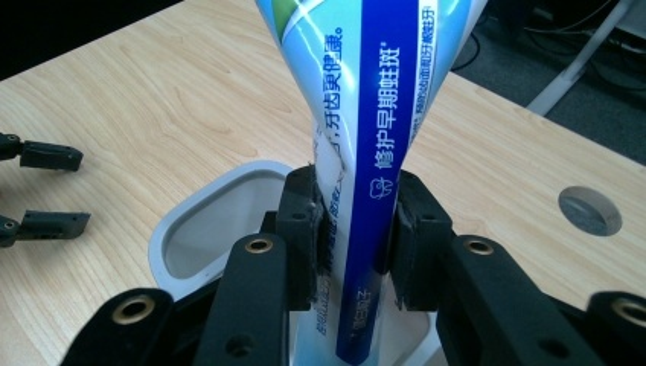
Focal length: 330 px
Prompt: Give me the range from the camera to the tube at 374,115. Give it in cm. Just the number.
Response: 7.2

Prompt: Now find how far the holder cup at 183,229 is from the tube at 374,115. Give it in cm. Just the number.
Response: 11.6

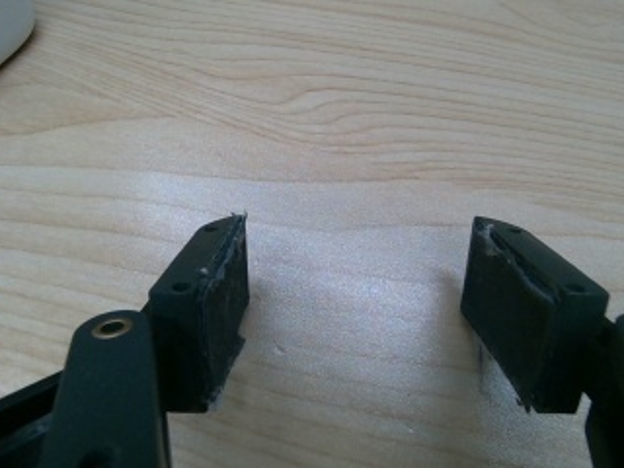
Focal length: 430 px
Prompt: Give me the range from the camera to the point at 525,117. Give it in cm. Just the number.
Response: 13.9

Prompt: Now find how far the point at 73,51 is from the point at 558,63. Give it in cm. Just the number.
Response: 17.9

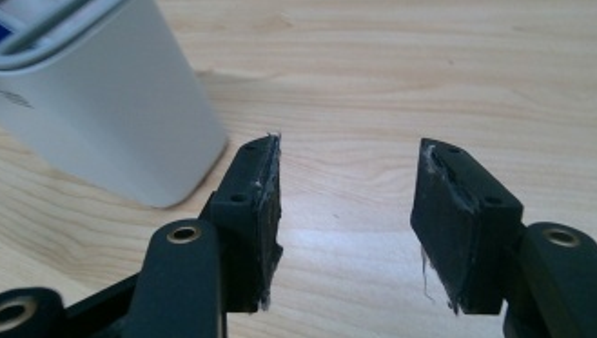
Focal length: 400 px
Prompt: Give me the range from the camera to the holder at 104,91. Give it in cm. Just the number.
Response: 17.9

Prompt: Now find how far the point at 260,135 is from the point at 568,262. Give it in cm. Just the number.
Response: 21.5

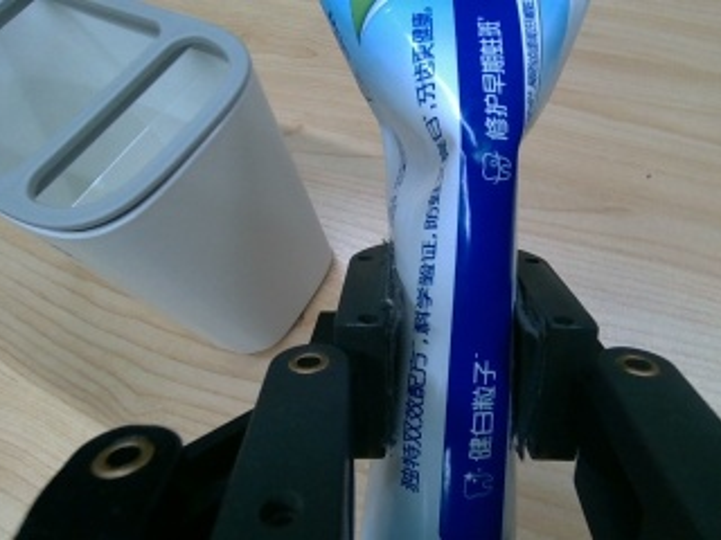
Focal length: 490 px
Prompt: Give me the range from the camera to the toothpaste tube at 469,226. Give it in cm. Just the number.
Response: 7.7

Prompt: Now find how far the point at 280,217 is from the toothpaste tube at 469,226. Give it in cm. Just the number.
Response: 11.2

